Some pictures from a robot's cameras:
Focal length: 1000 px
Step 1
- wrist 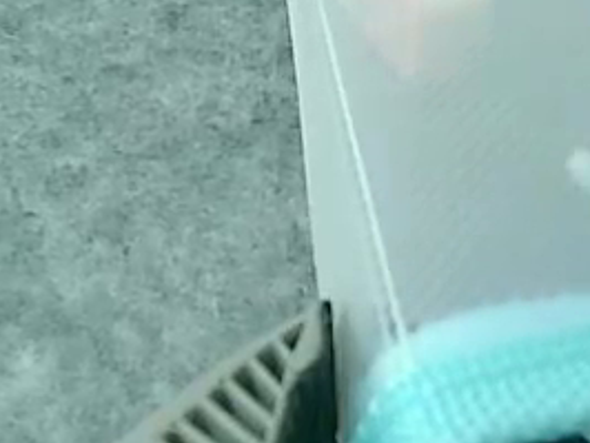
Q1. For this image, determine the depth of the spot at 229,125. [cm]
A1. 23 centimeters.

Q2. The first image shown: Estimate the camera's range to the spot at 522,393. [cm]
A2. 10 centimeters.

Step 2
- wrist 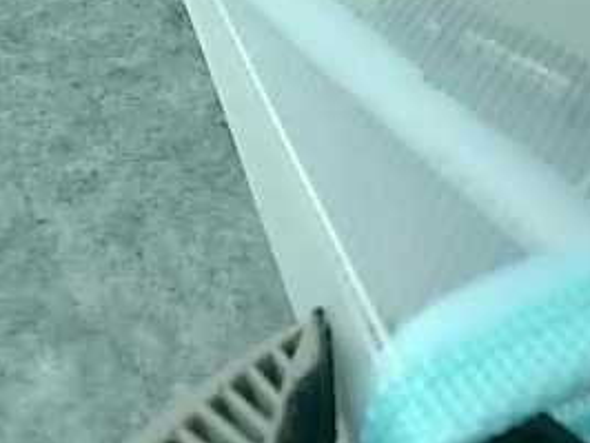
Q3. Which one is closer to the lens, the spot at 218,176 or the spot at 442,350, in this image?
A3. The spot at 442,350.

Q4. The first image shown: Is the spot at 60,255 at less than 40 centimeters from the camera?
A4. Yep.

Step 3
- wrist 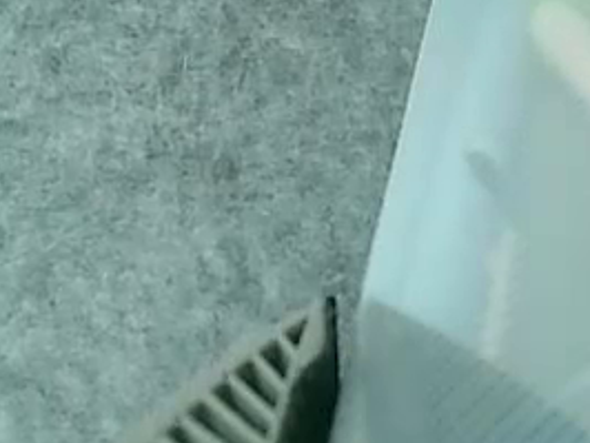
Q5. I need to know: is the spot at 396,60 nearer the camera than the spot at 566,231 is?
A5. Nope.

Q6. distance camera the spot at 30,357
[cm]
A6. 23 centimeters.

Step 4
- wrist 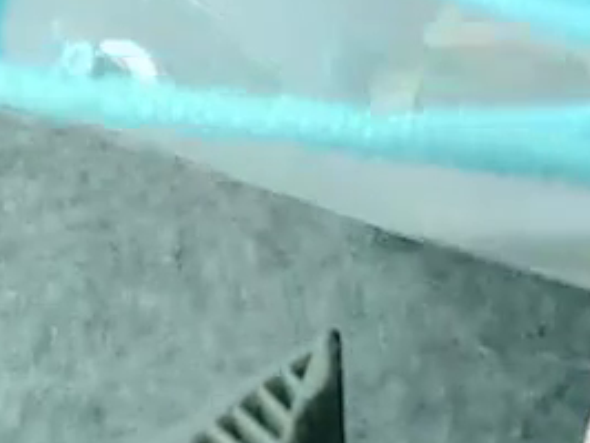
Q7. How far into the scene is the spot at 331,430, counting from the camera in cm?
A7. 12 centimeters.

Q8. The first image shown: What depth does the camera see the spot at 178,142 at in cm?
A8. 22 centimeters.

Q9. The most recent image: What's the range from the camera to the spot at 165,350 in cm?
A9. 28 centimeters.

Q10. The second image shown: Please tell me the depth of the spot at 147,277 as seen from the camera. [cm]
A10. 21 centimeters.

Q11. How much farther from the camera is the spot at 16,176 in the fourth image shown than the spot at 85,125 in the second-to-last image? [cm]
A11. 7 centimeters.

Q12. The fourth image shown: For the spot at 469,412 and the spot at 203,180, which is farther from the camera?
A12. The spot at 203,180.

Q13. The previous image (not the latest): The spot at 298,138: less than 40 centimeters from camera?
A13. Yep.

